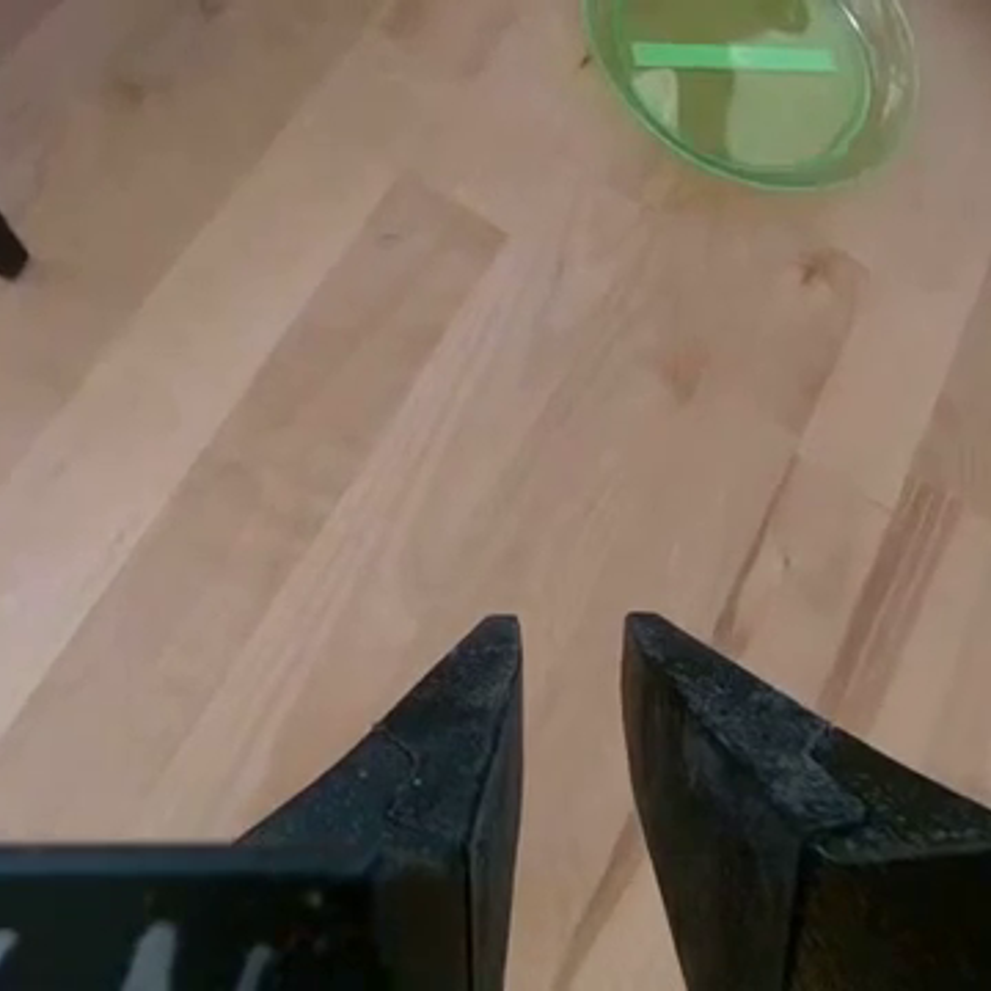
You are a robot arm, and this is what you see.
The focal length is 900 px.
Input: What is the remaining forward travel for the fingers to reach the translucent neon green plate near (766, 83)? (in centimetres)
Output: Still 33.9cm.
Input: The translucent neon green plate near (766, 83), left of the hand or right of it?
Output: Looks like right.
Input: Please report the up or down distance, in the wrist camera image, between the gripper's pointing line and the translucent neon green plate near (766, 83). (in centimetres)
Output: Around 9.6cm up, I think.
